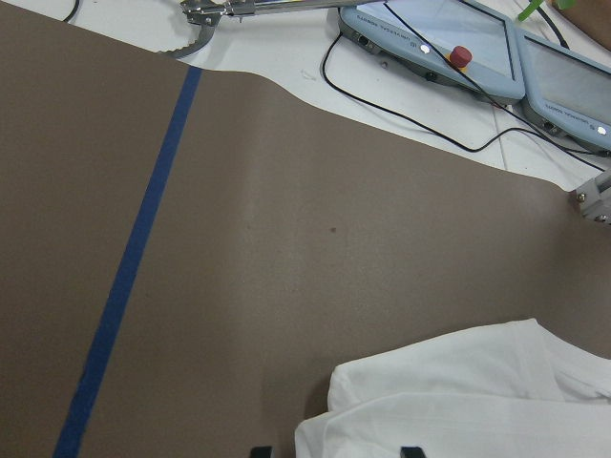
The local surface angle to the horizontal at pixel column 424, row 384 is 4°.
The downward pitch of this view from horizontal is 53°.
